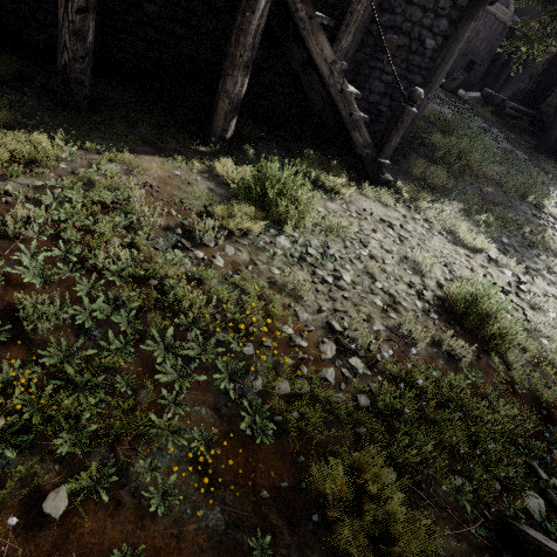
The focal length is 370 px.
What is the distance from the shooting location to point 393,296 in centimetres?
530

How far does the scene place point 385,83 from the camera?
31.2 feet

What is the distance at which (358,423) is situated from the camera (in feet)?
11.1

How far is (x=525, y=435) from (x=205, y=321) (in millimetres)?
3675

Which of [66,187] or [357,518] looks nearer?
[357,518]

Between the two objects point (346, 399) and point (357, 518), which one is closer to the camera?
point (357, 518)

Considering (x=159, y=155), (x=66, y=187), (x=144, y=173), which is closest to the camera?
(x=66, y=187)

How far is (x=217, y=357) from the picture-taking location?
3.31 m

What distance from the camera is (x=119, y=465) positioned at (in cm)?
231

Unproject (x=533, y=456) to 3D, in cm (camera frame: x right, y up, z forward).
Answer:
(261, -186, 396)

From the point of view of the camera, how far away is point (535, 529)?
10.7 ft

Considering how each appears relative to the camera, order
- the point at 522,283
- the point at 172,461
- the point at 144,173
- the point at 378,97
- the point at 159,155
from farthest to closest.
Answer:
the point at 378,97, the point at 522,283, the point at 159,155, the point at 144,173, the point at 172,461

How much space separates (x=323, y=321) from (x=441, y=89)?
2175cm

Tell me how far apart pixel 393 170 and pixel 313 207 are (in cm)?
446

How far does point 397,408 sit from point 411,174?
7849 millimetres

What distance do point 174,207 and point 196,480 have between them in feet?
11.3

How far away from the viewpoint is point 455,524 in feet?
9.81

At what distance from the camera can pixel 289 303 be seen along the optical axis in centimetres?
424

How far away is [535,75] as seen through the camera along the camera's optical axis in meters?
26.2

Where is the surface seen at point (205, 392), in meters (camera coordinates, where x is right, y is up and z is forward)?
(-0.61, -0.95, 2.98)

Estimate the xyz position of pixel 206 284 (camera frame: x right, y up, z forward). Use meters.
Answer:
(-0.74, -0.08, 3.77)

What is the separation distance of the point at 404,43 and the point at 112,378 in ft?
31.1

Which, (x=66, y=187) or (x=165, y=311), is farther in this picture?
(x=66, y=187)
